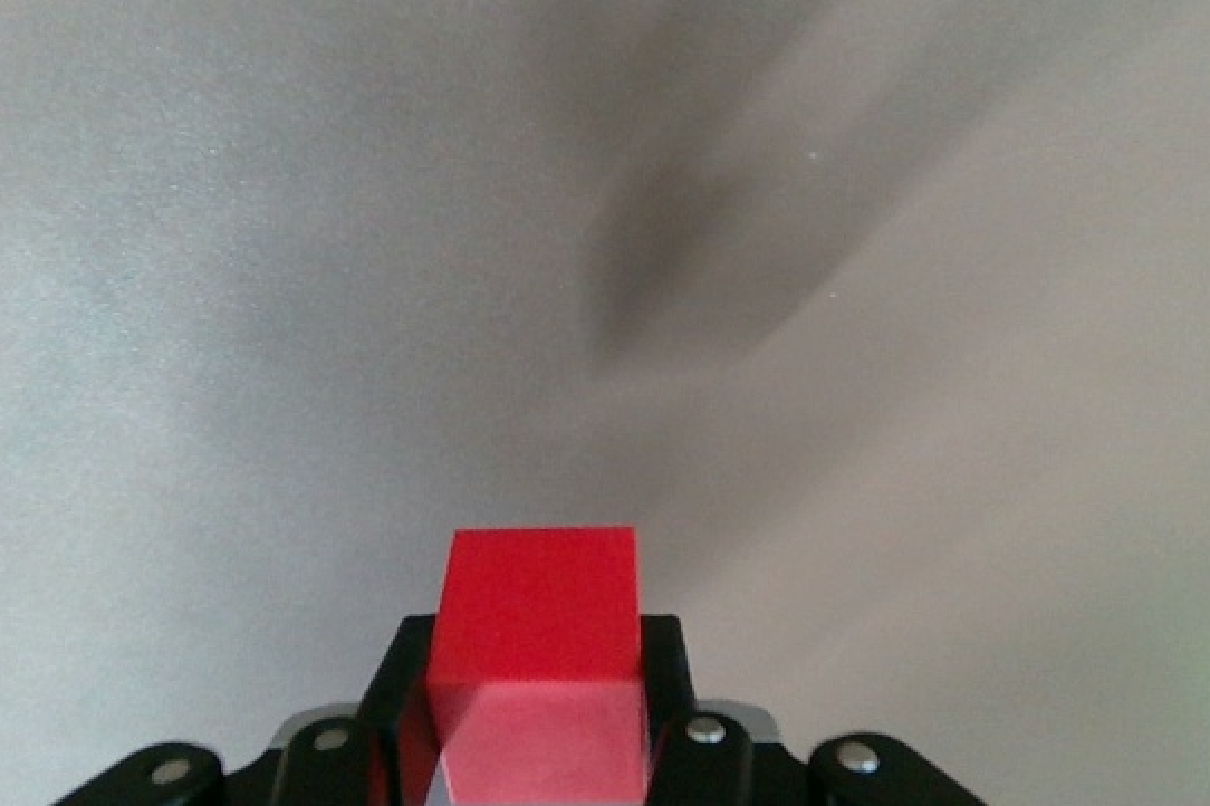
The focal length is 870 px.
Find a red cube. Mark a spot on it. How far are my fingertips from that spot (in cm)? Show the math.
Where the fingertips would meet: pixel (539, 659), depth ≈ 16.4 cm
Red cube: pixel (541, 637), depth ≈ 14.4 cm
Ahead = object depth - fingertip depth = 14.4 - 16.4 = -2.0 cm
Right of the fingertips ≈ 0.2 cm
Down from the fingertips ≈ -1.1 cm
Straight-line distance = sqrt(ahead^2 + right^2 + down^2) = sqrt((-2.0)^2 + 0.2^2 + (-1.1)^2) = 2.3 cm
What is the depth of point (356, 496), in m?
0.233
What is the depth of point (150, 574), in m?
0.247
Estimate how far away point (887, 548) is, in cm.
26.3
